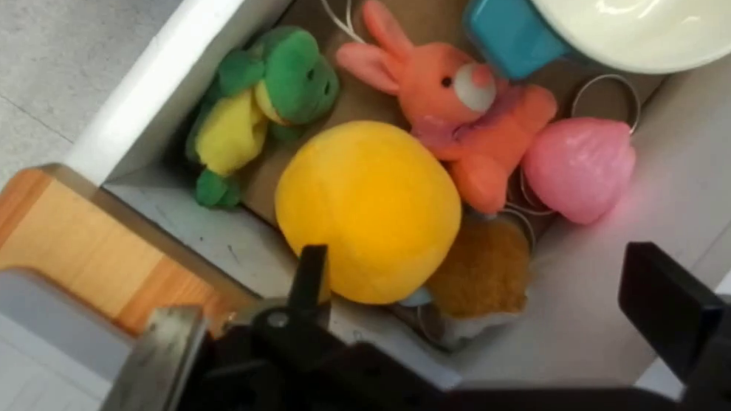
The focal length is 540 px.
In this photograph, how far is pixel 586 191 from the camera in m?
0.195

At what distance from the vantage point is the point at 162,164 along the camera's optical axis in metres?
0.187

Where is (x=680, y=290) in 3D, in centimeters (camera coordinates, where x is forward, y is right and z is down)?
(12.0, 7.2, 1.9)

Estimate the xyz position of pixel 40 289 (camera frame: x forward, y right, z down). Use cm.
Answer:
(13.0, -7.6, 2.0)

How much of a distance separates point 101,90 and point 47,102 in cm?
6.4

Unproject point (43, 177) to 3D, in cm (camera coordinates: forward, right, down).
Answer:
(13.2, -7.6, -0.7)

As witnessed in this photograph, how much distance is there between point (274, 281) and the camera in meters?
0.172

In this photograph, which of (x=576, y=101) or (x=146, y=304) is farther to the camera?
(x=576, y=101)

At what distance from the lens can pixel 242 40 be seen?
6.82 inches

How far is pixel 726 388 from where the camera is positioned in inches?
3.10

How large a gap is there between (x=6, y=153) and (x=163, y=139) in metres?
0.624

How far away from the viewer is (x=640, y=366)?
0.485ft

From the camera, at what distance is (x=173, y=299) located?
0.456ft

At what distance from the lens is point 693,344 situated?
0.379 feet

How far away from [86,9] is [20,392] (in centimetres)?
64.2

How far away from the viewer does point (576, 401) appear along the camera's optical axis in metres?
0.084

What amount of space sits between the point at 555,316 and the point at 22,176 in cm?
16.5

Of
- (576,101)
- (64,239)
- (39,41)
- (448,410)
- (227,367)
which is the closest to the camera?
(448,410)

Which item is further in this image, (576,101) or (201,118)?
(576,101)

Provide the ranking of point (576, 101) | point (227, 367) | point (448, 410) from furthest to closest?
point (576, 101)
point (227, 367)
point (448, 410)

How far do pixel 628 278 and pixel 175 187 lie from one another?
0.465ft

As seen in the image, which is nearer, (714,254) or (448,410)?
(448,410)

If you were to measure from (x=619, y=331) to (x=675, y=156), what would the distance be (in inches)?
2.82
